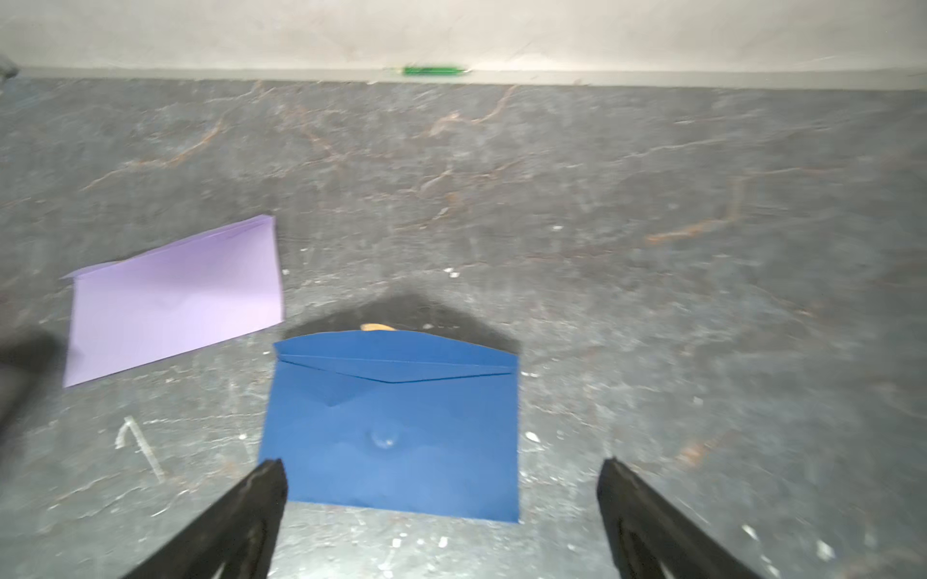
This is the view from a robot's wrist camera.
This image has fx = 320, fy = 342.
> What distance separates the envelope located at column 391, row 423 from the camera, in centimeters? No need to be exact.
27
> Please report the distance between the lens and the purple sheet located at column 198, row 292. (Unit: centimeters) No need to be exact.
32
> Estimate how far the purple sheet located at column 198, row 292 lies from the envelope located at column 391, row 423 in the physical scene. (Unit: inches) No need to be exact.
9
